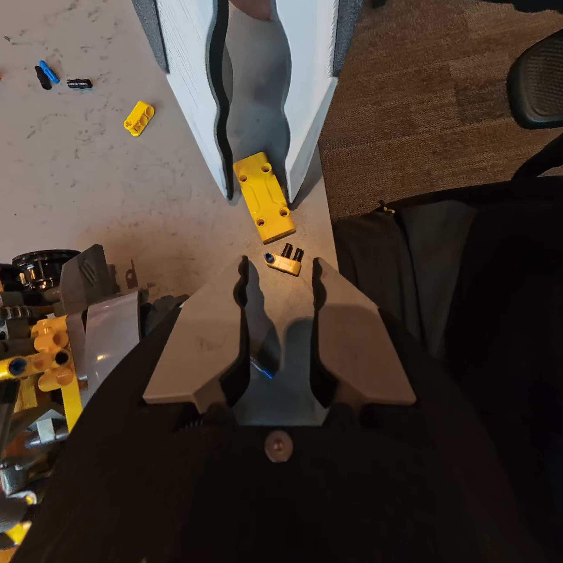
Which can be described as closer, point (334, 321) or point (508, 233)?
point (334, 321)

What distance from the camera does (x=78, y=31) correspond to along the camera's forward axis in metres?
0.181

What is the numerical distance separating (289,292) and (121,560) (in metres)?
0.127

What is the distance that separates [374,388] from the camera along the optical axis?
0.065 m

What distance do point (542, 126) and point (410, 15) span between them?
110.0cm

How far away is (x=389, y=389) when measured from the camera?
0.212 ft

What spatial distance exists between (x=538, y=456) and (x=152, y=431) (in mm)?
239

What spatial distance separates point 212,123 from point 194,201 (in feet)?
0.184

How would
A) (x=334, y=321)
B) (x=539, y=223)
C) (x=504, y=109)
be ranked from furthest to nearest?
(x=504, y=109), (x=539, y=223), (x=334, y=321)

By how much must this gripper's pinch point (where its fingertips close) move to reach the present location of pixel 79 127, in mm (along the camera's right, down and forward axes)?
(-149, -99, 22)

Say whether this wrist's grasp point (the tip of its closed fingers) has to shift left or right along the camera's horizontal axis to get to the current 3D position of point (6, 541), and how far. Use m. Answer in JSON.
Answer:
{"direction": "left", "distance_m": 0.120}

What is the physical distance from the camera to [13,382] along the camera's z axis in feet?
0.270

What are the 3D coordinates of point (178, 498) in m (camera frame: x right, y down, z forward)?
(-0.019, 0.039, 0.043)

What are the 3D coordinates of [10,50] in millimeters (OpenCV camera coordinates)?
(-210, -180, 183)

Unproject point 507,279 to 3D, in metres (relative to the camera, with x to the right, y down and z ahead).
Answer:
(0.190, -0.001, 0.198)

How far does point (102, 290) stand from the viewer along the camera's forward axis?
0.131 m

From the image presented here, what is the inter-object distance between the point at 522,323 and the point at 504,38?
1274 millimetres

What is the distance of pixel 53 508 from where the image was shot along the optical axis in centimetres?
4.5

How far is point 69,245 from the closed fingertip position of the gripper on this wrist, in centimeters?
15.2

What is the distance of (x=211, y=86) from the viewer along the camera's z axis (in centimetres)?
11.1

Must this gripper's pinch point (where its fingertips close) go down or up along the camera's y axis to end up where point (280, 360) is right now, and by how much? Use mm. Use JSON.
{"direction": "down", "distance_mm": 66}

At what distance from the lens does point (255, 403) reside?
15.1 centimetres

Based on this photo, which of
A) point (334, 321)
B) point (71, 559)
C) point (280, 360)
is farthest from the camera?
point (280, 360)

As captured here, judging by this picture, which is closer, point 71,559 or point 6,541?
point 71,559

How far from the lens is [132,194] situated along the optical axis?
0.168 m

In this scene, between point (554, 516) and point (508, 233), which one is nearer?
point (554, 516)

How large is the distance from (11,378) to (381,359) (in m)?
0.125
